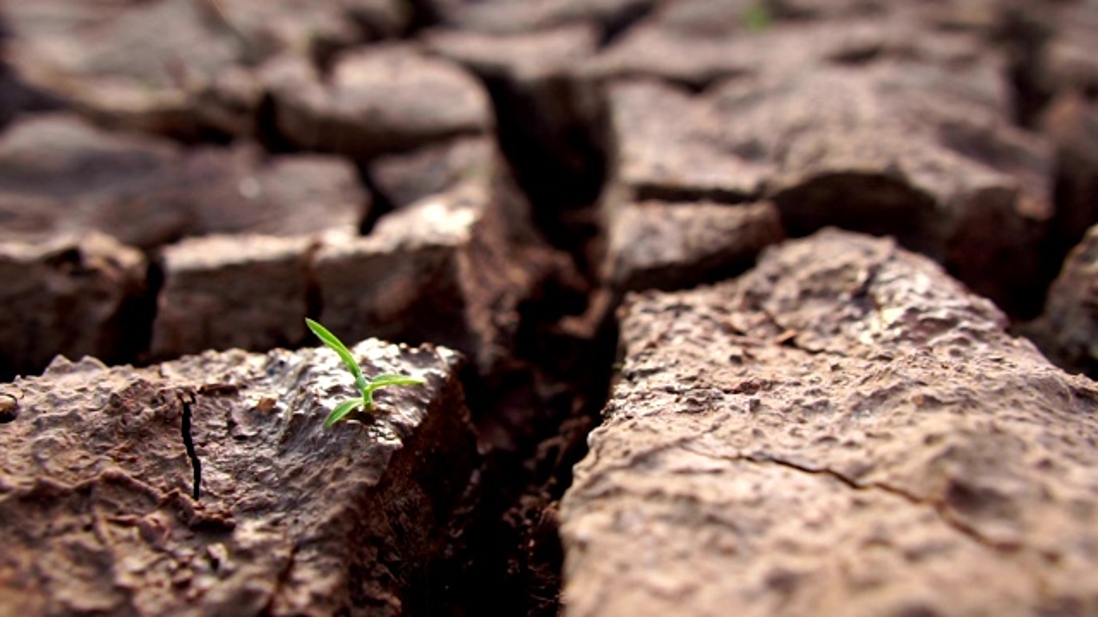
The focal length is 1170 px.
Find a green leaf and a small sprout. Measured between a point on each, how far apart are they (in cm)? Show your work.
Green leaf: pixel (338, 350), depth ≈ 25.1 cm
Small sprout: pixel (359, 377), depth ≈ 24.9 cm
Gap in the image plane ≈ 0.8 cm
Depth gap = 25.1 − 24.9 = 0.2 cm
Total distance = √(gap in the image plane² + depth gap²) = √(0.8² + 0.2²) = 0.8 cm
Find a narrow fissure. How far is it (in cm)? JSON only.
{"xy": [189, 443], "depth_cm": 24.9}
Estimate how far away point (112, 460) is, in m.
0.239
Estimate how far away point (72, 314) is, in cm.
31.2
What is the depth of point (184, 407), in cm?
25.6
